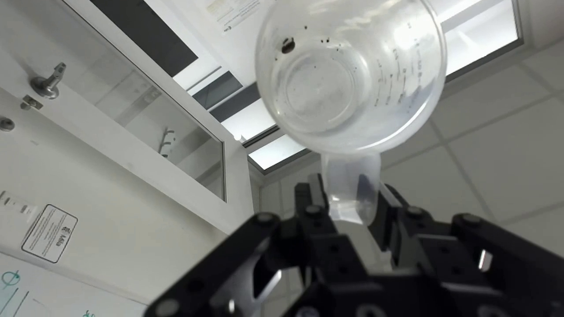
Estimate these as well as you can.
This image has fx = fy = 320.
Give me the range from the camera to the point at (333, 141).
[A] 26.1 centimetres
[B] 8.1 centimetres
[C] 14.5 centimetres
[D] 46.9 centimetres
C
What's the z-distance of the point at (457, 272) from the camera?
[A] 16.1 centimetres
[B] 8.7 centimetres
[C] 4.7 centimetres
B
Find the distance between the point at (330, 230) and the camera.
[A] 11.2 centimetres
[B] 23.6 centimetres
A
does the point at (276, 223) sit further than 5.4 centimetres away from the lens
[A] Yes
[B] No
A
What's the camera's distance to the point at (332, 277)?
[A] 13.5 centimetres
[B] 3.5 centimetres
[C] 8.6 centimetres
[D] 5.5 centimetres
C
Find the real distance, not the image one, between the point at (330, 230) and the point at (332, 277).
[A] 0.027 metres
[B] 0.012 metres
A
